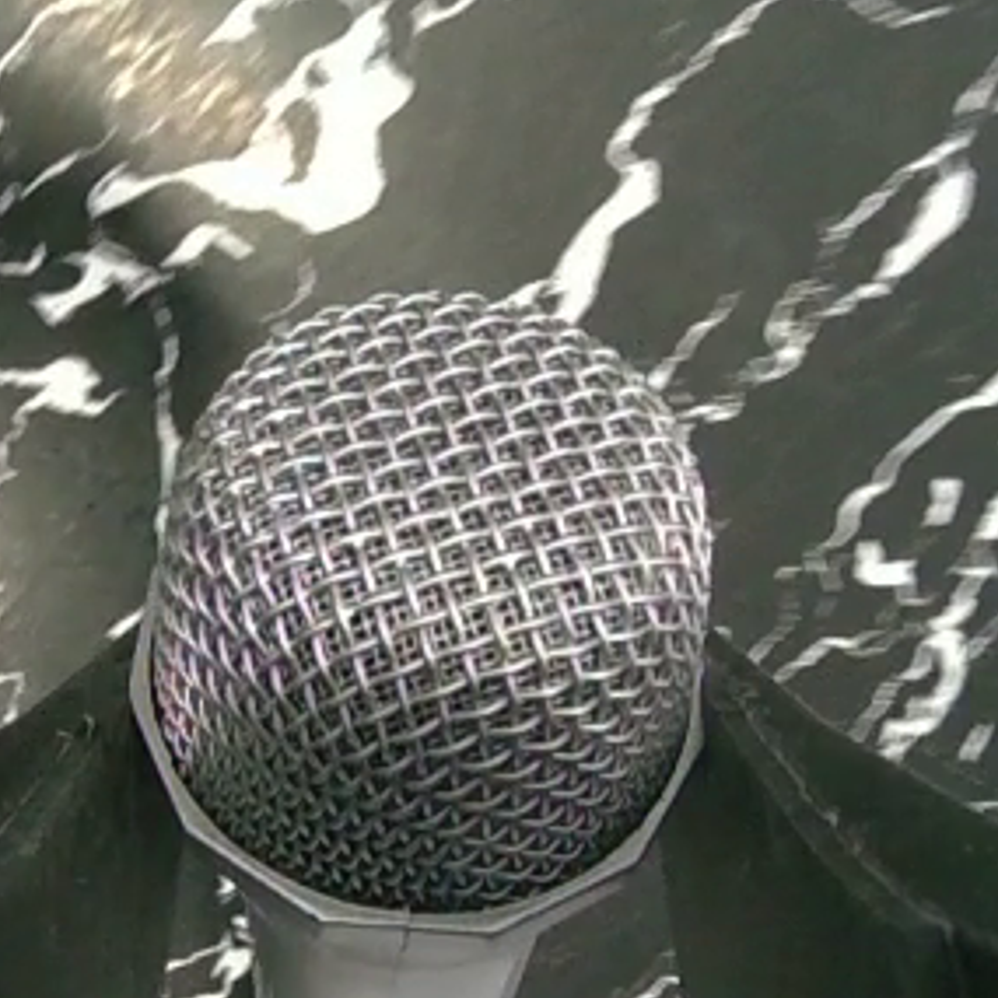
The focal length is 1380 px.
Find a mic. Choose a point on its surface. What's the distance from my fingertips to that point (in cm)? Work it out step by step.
Where the fingertips would meet: at (425, 645), depth ≈ 14.9 cm
Mic: at (418, 649), depth ≈ 9.3 cm
Forward = object depth - fingertip depth = 9.3 - 14.9 = -5.6 cm
Right of the fingertips ≈ 0.0 cm
Down from the fingertips ≈ -0.7 cm
Straight-line distance = √(forward² + right² + down²) = √((-5.6)² + 0.0² + (-0.7)²) = 5.6 cm
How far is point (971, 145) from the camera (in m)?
0.28
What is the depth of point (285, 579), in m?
0.09
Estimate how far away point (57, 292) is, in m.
0.23
